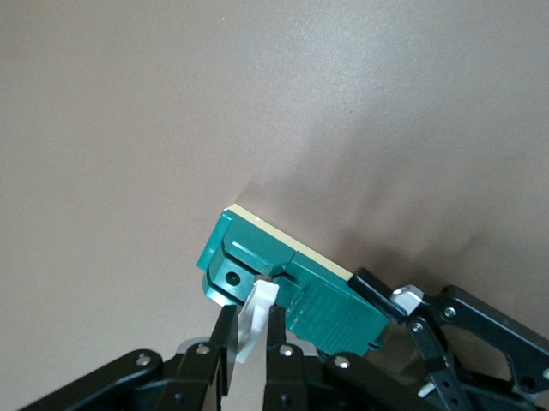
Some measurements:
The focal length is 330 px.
I need the actual distance from the teal-green block @ (292, 287) to point (326, 51), not the on-screen one. Round it. Say it as you would aloud. fourteen centimetres
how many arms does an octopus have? eight
Relative to point (453, 151), how far back does point (187, 330) sit? Round it. Say it as you would aloud. seven centimetres
how far away is the teal-green block @ (292, 287) from the camera in this shot
Round it. Say it as you would aloud. nineteen centimetres
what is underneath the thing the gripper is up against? a plain grey-beige surface
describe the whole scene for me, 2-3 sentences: A teal-green blocky object with a pale yellow strip along its upper edge sits on a plain grey-beige surface. Black gripper linkages with silver screws come in from the bottom and right, right up against it. The rest of the surface is empty apart from a soft shadow to the right.
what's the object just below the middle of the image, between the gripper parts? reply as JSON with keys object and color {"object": "block-shaped part", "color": "teal-green"}
